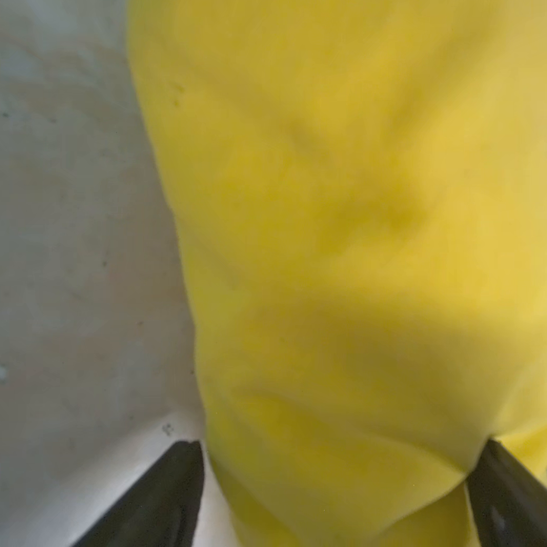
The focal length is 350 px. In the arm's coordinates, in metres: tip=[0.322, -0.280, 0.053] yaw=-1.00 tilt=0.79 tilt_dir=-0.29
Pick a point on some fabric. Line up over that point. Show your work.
Fabric: at (352, 54)
Spot straight below the gripper: (256, 394)
Offset right in the image ~ -0.016 m (as if seen from straight overhead; perspective puts the point's pixel right of the landing spot)
Offset up in the image ~ 0.080 m
Image right, in the arm's axes = (cos(yaw), sin(yaw)) = (cos(-1.00), sin(-1.00)) = (0.540, -0.841)
Image up, in the arm's axes = (-sin(yaw), cos(yaw)) = (0.841, 0.540)
Move = offset right * image right + offset up * image up = -0.016 * (0.540, -0.841) + 0.080 * (0.841, 0.540) = (0.059, 0.057) m
Goal = tip + move = (0.322, -0.280) + (0.059, 0.057) = (0.381, -0.223) m
Length of the move = sqrt(0.059**2 + 0.057**2) = 0.082 m
Already lined up (within 0.02 m)? 0.082 >= 0.02, so no
